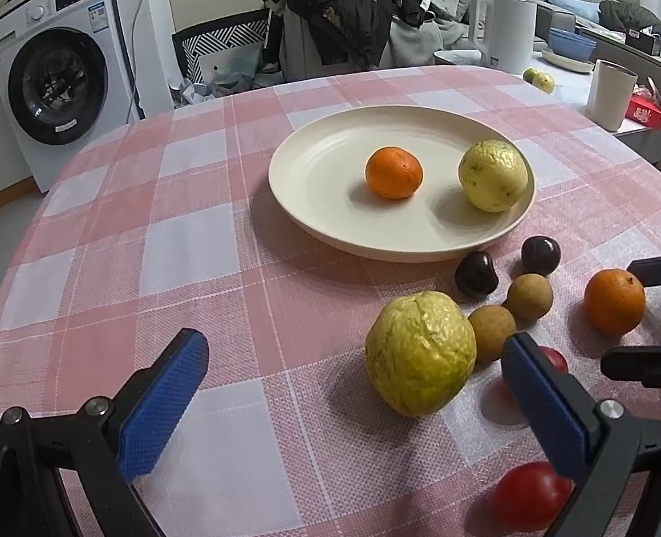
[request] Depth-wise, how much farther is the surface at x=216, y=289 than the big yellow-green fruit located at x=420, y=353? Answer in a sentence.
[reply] The surface at x=216, y=289 sits deeper in the scene than the big yellow-green fruit located at x=420, y=353, by 100 millimeters.
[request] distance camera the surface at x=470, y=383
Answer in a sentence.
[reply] In camera coordinates, the surface at x=470, y=383 has a depth of 182 millimeters.
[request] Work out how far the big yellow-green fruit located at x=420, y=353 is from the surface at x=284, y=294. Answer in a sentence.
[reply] Between the big yellow-green fruit located at x=420, y=353 and the surface at x=284, y=294, the distance is 119 millimeters.
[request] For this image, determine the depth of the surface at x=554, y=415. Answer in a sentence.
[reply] In this image, the depth of the surface at x=554, y=415 is roughly 72 millimeters.
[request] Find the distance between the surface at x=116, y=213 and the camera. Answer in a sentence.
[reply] The surface at x=116, y=213 has a depth from the camera of 316 millimeters.
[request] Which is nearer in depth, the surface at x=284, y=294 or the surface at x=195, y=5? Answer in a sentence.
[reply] Weighing the surface at x=284, y=294 against the surface at x=195, y=5 for camera distance, the nearer is the surface at x=284, y=294.
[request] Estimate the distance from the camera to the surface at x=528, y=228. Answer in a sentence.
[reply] Seen from the camera, the surface at x=528, y=228 lies at a depth of 256 millimeters.
